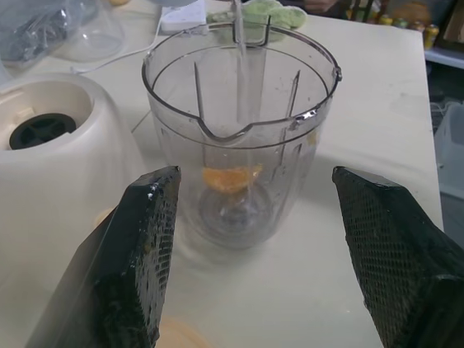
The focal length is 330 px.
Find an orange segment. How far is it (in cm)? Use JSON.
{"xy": [232, 181], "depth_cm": 21.2}
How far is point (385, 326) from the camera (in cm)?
6.9
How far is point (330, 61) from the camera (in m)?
0.214
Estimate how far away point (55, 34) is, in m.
0.551
